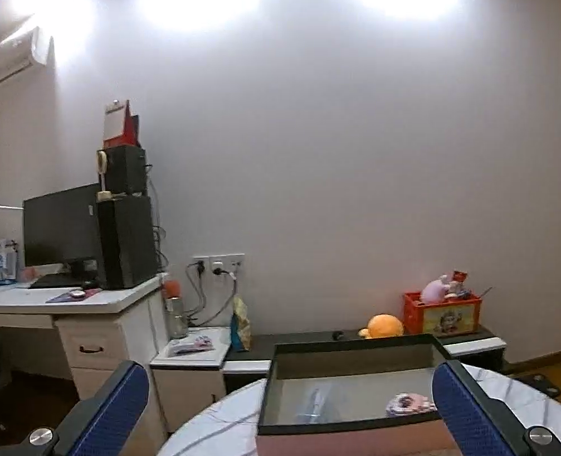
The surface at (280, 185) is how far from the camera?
Approximately 149.9 centimetres.
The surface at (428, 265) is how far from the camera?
Approximately 148.0 centimetres.
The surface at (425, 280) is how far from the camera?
Approximately 148.4 centimetres.
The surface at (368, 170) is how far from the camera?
Approximately 147.4 centimetres.
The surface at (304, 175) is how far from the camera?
Approximately 149.1 centimetres.
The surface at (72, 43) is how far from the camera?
Approximately 153.1 centimetres.
